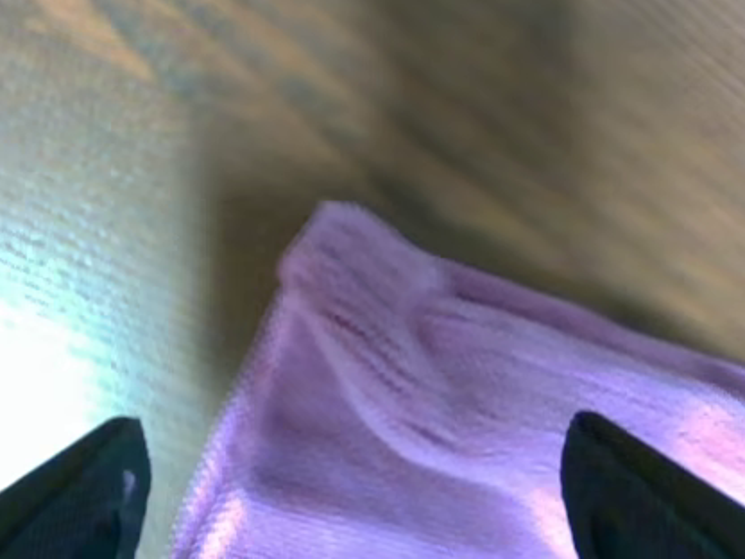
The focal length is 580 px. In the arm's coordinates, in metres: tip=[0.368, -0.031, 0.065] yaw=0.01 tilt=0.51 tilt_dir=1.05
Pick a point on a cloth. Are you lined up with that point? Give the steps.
Cloth: pixel (425, 369)
Where the gripper would land: (269, 347)
Error right in the image ≈ 0.049 m
Error up in the image ≈ -0.009 m
Image right, in the arm's axes = (cos(yaw), sin(yaw)) = (cos(0.01), sin(0.01)) = (1.000, 0.010)
Image up, in the arm's axes = (-sin(yaw), cos(yaw)) = (-0.010, 1.000)
Move = error right × image right + error up × image up = 0.049 × (1.000, 0.010) + (-0.009) × (-0.010, 1.000) = (0.049, -0.009) m
Goal = tip + move = (0.368, -0.031) + (0.049, -0.009) = (0.417, -0.040) m
Distance to move = √(0.049² + (-0.009)²) = 0.050 m
Lined up (within 0.02 m)? 0.050 ≥ 0.02, so no
